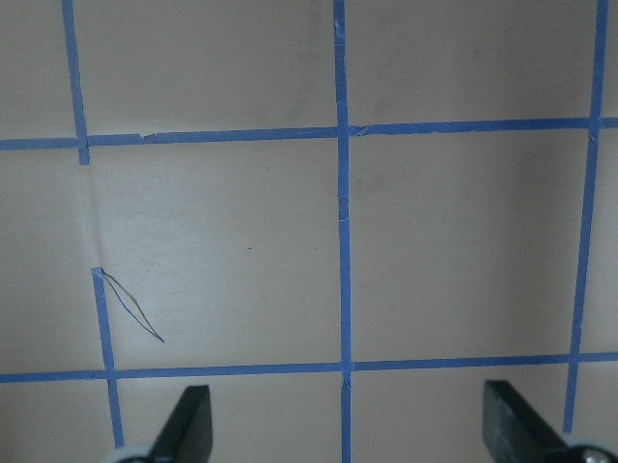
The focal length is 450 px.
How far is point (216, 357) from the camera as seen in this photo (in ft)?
1.535

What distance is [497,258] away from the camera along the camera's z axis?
449 millimetres

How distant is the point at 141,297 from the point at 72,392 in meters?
0.133

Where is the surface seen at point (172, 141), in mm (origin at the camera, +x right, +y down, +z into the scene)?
(-131, -85, 424)

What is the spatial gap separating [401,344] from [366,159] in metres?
0.194

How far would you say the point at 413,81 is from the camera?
41.5cm

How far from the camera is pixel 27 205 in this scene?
435 mm

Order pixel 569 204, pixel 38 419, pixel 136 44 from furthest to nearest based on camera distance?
pixel 38 419, pixel 569 204, pixel 136 44

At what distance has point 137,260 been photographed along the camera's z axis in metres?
0.447

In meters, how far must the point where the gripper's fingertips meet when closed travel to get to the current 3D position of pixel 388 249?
0.296

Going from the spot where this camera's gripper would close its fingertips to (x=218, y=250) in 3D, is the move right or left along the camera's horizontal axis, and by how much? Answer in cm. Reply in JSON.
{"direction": "left", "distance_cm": 10.3}

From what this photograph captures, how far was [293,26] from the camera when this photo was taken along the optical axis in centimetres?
40.6

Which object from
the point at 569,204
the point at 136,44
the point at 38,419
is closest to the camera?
the point at 136,44

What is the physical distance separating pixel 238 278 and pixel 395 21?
0.284 metres

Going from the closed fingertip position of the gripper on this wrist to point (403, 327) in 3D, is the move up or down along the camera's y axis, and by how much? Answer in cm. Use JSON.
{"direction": "down", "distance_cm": 4.1}

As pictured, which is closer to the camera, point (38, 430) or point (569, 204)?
point (569, 204)

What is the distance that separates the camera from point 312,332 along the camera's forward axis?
1.519 feet

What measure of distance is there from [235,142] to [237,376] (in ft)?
0.794

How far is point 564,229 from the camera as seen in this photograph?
1.454ft

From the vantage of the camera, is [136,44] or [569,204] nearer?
[136,44]

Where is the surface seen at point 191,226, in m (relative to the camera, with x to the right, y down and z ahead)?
(-0.117, -0.005, 0.441)

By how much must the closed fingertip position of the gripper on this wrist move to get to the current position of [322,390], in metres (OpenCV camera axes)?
(0.000, 0.110, 0.315)

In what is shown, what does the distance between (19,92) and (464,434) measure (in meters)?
0.565

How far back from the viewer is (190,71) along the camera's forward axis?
1.353 feet

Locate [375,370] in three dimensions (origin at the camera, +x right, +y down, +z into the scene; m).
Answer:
(0.067, 0.146, 0.472)

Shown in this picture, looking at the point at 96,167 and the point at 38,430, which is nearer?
the point at 96,167

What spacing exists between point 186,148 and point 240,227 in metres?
0.091
